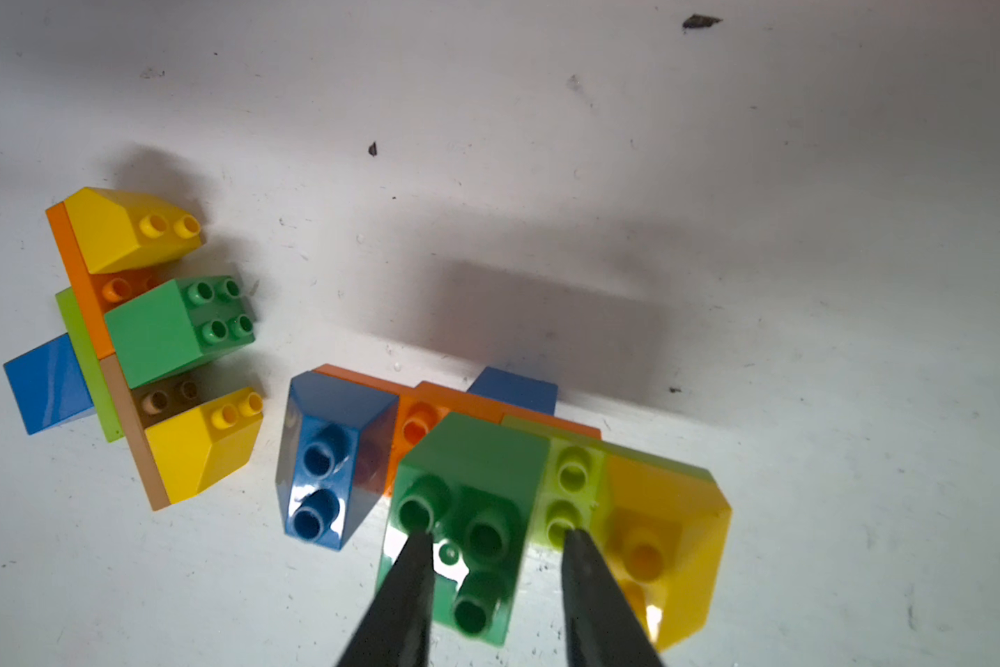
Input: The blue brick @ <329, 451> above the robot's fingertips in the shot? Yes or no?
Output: Yes.
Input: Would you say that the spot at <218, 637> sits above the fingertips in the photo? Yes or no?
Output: No.
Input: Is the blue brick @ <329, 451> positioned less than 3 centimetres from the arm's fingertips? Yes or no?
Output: No.
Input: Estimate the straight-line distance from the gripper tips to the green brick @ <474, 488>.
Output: About 0.5 inches straight-line.
